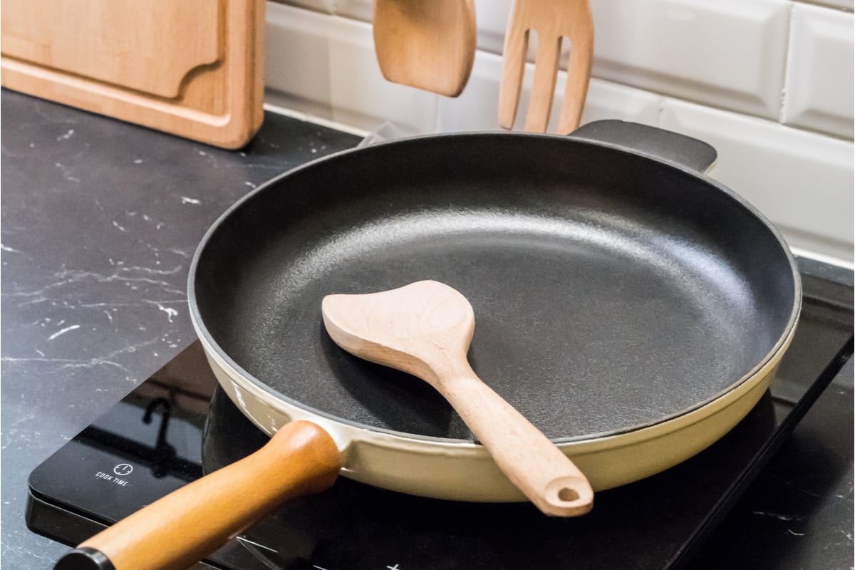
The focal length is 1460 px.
Of the wooden utensil @ (442,363) and the surface at (755,260), nearest the camera position is the wooden utensil @ (442,363).
Looking at the surface at (240,430) and the surface at (507,248), the one further back is the surface at (507,248).
From the lens, the surface at (468,239) is about 88.1 centimeters away.
The distance from the wooden utensil @ (442,363) to the surface at (240,430) is 11.4 centimeters.
The 3D distance between the surface at (507,248) and the surface at (468,239) comes to 2.7 centimeters.
